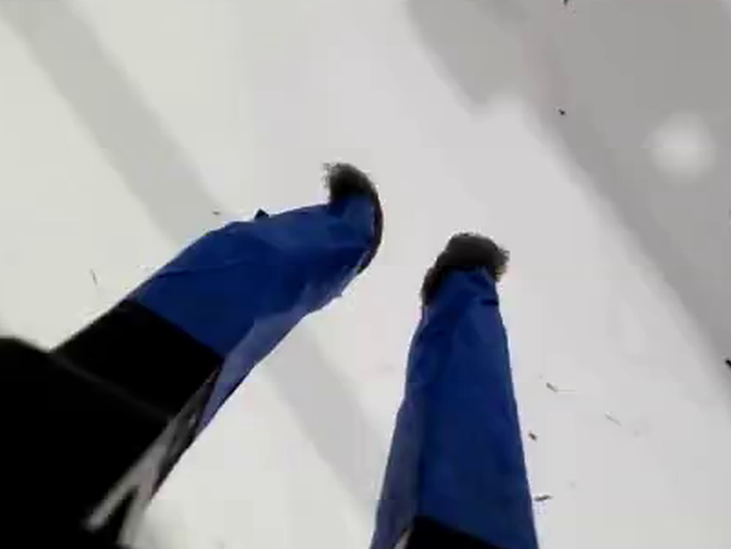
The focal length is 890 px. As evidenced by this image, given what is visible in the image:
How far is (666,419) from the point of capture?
0.732ft

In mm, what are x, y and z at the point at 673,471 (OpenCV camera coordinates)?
(81, 52, 230)

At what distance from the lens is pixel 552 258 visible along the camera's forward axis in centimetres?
21.7

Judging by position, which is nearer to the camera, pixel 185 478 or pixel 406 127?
pixel 406 127

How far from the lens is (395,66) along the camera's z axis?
21.2cm

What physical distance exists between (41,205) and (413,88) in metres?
0.145

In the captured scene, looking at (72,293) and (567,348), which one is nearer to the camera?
(567,348)

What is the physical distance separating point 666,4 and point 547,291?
0.242ft

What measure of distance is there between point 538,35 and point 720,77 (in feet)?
0.127

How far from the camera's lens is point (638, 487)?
23.7cm

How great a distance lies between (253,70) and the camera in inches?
9.16

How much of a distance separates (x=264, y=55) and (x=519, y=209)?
74 mm

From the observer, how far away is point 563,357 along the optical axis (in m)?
0.229

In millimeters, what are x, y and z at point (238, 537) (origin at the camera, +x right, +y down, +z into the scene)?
(-48, 100, 339)

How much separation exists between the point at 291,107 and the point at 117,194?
0.246 ft

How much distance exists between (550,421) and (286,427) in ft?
0.312

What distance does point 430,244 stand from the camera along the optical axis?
0.232 meters

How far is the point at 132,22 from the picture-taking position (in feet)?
0.800

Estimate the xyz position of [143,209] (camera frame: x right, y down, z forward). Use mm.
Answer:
(-66, -19, 277)

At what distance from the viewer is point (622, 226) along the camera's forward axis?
20.4 centimetres
